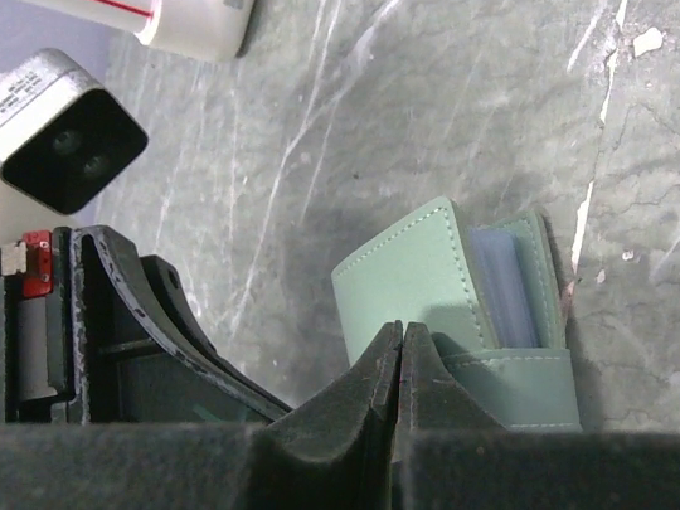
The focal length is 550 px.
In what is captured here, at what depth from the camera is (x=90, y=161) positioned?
206 mm

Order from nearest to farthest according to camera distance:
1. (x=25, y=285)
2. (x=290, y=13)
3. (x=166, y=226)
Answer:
(x=25, y=285)
(x=290, y=13)
(x=166, y=226)

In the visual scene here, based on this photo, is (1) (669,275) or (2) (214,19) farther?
(2) (214,19)

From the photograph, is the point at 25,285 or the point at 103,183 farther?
the point at 103,183

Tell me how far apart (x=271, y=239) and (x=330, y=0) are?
0.114 meters

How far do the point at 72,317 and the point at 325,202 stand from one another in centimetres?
10.8

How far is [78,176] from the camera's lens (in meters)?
0.206

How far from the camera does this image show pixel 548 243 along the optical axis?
0.149 meters

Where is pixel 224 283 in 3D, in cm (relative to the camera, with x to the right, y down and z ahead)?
(-6.3, 1.6, 32.1)

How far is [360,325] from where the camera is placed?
0.570ft

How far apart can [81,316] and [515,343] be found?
123 mm

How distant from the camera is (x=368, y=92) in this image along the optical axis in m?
0.220

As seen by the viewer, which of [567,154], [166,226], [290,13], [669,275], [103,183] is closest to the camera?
[669,275]

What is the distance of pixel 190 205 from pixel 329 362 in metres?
0.174

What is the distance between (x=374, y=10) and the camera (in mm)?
219

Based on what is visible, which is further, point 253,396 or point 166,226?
point 166,226

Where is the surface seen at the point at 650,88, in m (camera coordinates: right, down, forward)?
(0.077, -0.042, 0.127)

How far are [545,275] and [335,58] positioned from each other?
14.3 centimetres

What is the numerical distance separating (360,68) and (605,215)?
126mm

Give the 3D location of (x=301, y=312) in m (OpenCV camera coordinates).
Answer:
(-0.016, 0.026, 0.254)

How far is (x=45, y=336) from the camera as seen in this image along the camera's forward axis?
16.7 cm

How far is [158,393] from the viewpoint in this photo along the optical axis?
17.5cm

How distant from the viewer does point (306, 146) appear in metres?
0.256
